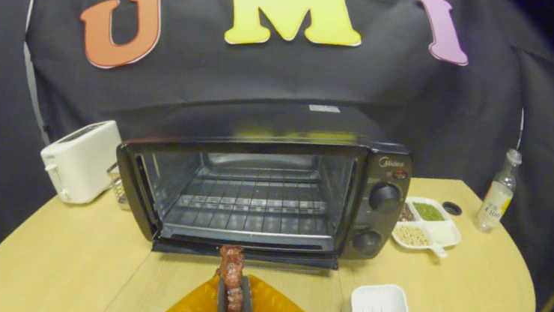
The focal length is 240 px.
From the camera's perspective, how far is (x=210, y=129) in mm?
282

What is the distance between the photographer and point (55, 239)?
11.58 inches

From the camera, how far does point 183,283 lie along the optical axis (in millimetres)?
263

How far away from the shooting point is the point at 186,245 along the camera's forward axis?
0.30 meters

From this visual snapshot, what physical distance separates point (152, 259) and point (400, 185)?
362mm

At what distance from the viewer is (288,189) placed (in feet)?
1.45

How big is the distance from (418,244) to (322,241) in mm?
179

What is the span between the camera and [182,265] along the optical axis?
0.29 metres

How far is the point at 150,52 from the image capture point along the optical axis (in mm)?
550

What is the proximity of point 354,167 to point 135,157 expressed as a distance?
0.25 metres

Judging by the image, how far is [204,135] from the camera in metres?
0.26

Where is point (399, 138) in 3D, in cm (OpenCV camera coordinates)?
(36.5, -7.0, 64.8)

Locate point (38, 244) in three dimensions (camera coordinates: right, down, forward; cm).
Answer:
(-47.4, 18.7, 26.7)

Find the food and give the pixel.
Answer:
[231, 277]

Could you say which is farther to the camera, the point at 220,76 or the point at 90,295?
the point at 220,76

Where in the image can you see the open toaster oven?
[267, 190]

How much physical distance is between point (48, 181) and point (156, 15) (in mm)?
841

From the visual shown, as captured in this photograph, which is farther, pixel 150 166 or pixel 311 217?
pixel 311 217

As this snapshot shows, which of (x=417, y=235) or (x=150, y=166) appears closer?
(x=150, y=166)
